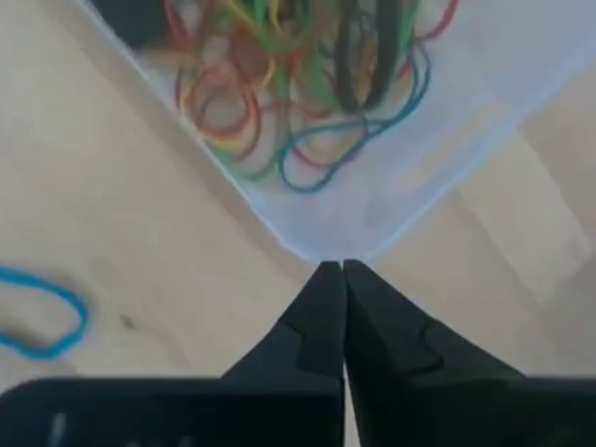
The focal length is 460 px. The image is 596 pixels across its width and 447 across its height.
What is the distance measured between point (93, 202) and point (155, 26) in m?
0.077

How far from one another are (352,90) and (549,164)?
0.123m

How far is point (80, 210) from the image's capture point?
0.194 metres

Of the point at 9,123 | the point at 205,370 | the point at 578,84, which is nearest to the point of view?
the point at 9,123

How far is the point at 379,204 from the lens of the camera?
0.749 ft

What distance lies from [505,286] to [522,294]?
0.041 ft

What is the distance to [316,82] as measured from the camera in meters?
0.195

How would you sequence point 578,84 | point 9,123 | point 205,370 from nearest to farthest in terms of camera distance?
point 9,123
point 205,370
point 578,84

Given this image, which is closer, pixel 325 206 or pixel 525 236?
pixel 325 206

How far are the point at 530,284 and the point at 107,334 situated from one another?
218mm

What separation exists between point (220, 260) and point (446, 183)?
0.388ft

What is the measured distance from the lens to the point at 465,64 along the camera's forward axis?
23.0cm

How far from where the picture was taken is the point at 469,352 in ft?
0.221

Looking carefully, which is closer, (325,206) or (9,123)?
(9,123)

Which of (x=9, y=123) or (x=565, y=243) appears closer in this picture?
(x=9, y=123)

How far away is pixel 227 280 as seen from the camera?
0.702 ft

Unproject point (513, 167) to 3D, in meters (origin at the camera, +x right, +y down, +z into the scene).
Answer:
(0.113, -0.029, 0.245)

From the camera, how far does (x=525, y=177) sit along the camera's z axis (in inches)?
9.75

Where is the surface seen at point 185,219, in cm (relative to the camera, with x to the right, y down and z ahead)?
(-5.0, -0.2, 20.5)

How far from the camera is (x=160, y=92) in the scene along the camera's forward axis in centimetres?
19.5

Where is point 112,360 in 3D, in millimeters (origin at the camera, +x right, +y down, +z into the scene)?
(-82, 61, 205)

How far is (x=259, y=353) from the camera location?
0.065 metres
